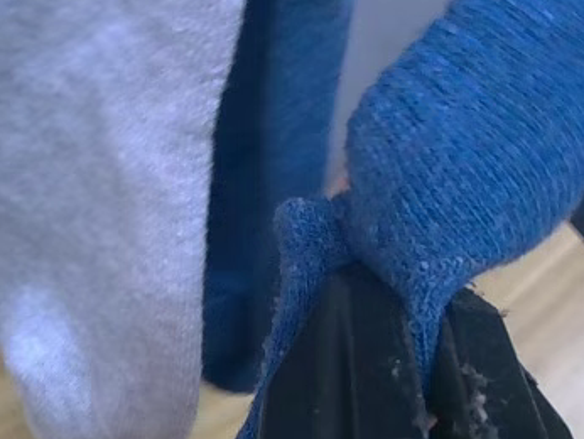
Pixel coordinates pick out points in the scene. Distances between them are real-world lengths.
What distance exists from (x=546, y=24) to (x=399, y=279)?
0.037 m

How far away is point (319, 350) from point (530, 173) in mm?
32

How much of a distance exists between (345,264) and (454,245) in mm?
16

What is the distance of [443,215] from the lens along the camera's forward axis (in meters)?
0.074

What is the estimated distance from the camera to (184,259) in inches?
4.99

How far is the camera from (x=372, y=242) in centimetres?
8.0

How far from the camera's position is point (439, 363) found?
70 mm

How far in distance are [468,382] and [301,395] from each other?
1.7 centimetres

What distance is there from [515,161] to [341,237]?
0.025 metres

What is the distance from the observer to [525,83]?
7.9 cm

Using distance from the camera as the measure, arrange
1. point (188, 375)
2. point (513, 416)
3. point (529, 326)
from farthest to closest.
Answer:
1. point (529, 326)
2. point (188, 375)
3. point (513, 416)

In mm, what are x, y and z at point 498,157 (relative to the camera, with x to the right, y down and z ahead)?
(24, -7, 76)

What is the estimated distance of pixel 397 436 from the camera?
0.059 m

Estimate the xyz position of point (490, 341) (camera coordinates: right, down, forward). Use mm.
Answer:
(22, 13, 71)

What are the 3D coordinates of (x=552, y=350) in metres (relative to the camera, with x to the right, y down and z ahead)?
(0.174, 0.087, 0.429)

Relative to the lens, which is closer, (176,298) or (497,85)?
(497,85)

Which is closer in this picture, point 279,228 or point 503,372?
point 503,372

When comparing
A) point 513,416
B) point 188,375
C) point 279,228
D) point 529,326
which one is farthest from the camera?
point 529,326

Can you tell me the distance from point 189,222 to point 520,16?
0.221 feet

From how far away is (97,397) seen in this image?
165 mm

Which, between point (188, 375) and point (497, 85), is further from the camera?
point (188, 375)

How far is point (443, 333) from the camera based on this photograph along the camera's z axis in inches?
2.88

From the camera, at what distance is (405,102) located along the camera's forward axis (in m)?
0.082
